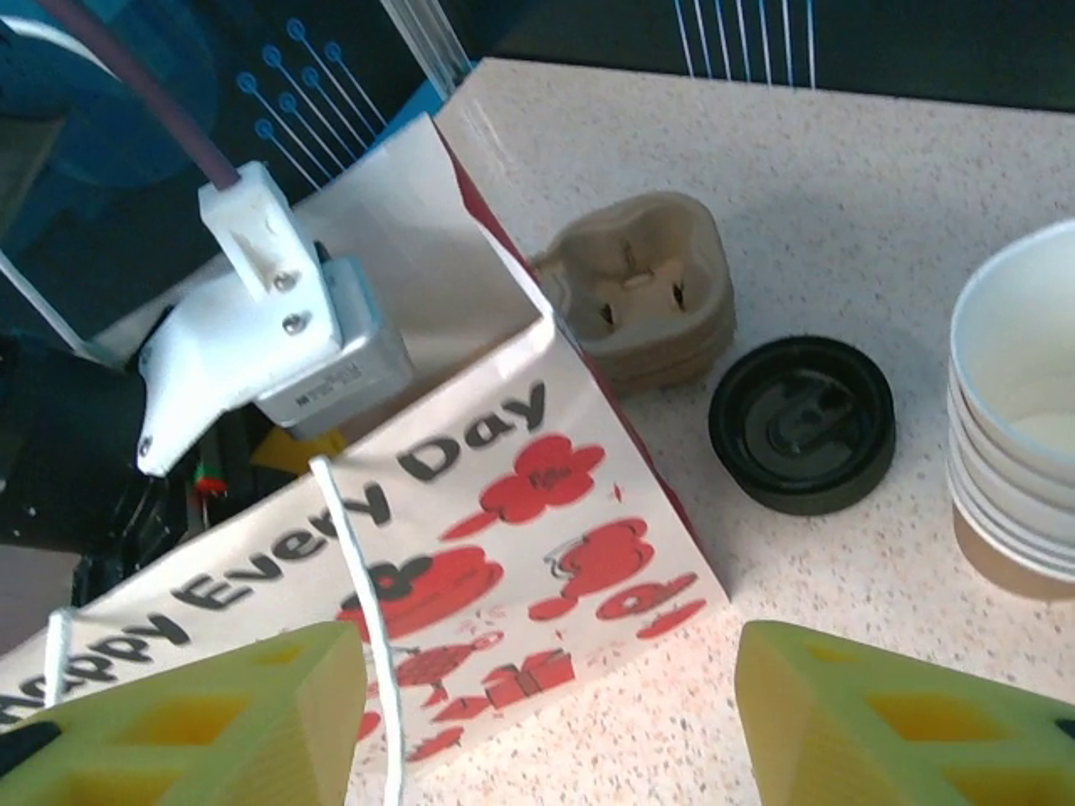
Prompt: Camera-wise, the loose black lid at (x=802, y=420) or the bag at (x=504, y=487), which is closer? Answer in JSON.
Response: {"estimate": "bag"}

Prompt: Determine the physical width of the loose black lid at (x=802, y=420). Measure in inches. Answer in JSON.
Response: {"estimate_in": 3.5}

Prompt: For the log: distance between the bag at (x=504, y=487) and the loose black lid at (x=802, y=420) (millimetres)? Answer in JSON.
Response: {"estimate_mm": 215}

